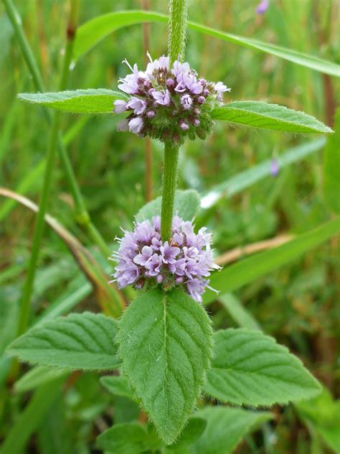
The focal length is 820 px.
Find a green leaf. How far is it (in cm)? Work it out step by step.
Position in the image: (166, 355)
Edges: (160, 289), (170, 443)
Apparent size = √((170 - 160)² + (443 - 289)²) = 154 px
Actual size ≈ 2.8 cm
Distance = focal length · actual size / apparent size = 820 · 2.8 / 154 = 14.9 cm
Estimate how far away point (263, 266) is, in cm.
21.2
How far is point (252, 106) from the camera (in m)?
0.14
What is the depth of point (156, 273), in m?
0.16
